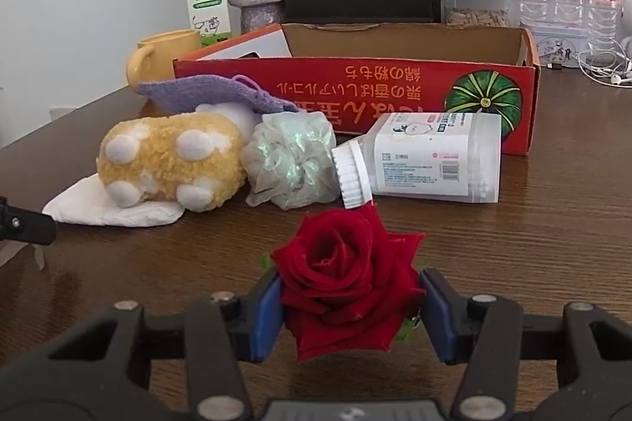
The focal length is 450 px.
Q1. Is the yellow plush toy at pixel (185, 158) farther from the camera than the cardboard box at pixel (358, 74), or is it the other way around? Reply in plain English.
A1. When the yellow plush toy at pixel (185, 158) and the cardboard box at pixel (358, 74) are compared by camera distance, the farther is the cardboard box.

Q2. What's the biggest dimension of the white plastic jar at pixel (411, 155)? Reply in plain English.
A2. Lengthwise, the white plastic jar at pixel (411, 155) comes in at around 9 centimetres.

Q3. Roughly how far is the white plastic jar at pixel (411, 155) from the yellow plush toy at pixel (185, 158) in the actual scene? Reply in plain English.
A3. The real-world distance between the white plastic jar at pixel (411, 155) and the yellow plush toy at pixel (185, 158) is approximately 13 centimetres.

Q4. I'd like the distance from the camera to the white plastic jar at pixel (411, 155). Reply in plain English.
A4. The white plastic jar at pixel (411, 155) lies at roughly 26 centimetres from the camera.

